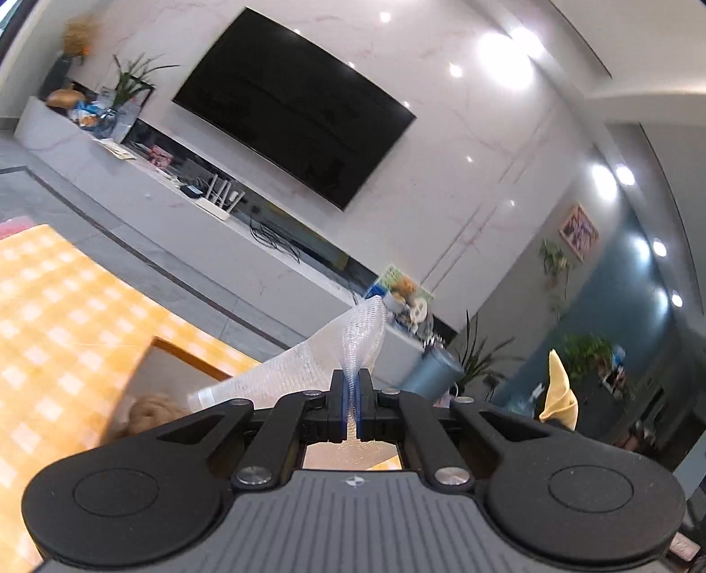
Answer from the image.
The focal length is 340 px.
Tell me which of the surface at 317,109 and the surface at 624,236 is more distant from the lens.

Comparing the surface at 624,236 and the surface at 317,109, the more distant object is the surface at 624,236.

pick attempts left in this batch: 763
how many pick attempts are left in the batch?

There are 763 pick attempts left.

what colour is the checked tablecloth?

yellow and white

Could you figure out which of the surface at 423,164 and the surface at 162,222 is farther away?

Depth comparison of the surface at 423,164 and the surface at 162,222: the farther is the surface at 423,164.

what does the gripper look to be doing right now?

It's holding up a thin white mesh-like piece of material over the open box.

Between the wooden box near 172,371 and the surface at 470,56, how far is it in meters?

From the surface at 470,56 to the wooden box near 172,371 it is 2.18m.

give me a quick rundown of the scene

Tilted view of a living room with a big wall-mounted screen above a long, low console holding plants and clutter. In front is a table with a checked cloth and an open brown-edged box. The black gripper jaws are closed on some thin pale material.

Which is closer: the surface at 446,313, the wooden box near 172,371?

Comparing how far the surface at 446,313 and the wooden box near 172,371 are from the camera, the nearer is the wooden box near 172,371.

